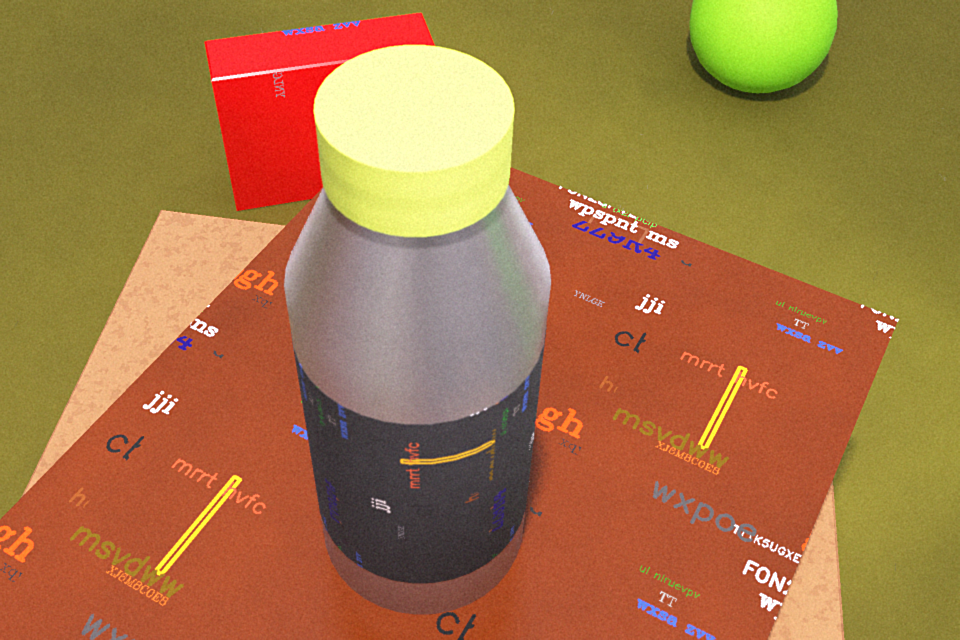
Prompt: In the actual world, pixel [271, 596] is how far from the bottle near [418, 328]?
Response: 10.1cm.

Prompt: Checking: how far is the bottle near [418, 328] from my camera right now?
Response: 17.5cm.

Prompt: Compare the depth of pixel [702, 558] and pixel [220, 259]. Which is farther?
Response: Pixel [220, 259].

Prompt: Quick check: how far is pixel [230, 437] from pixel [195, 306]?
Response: 6.2cm.

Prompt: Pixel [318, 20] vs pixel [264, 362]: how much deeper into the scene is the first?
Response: 28.4cm.

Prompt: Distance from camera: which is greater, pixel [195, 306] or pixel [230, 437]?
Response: Pixel [195, 306].

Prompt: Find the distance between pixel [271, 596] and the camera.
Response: 24.6cm.

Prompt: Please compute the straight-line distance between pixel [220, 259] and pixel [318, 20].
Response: 27.6cm.

